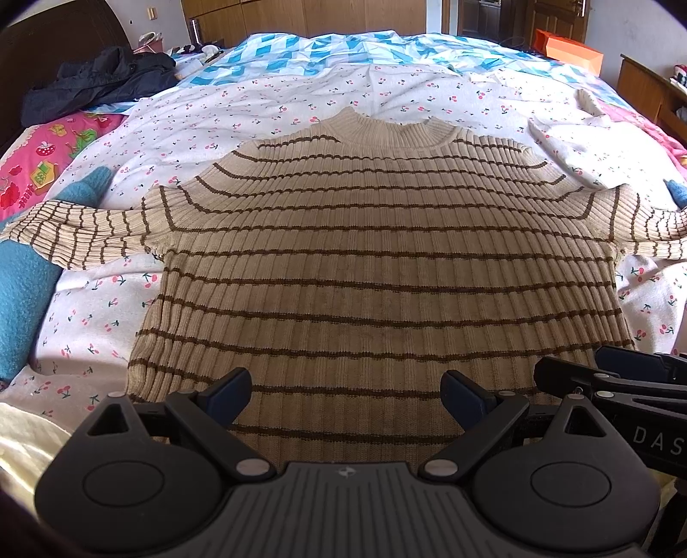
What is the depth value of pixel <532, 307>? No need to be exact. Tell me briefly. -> Around 20 cm.
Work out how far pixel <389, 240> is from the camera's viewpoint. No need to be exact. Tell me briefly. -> Roughly 24 cm.
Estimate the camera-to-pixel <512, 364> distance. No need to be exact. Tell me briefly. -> 18 cm, roughly.
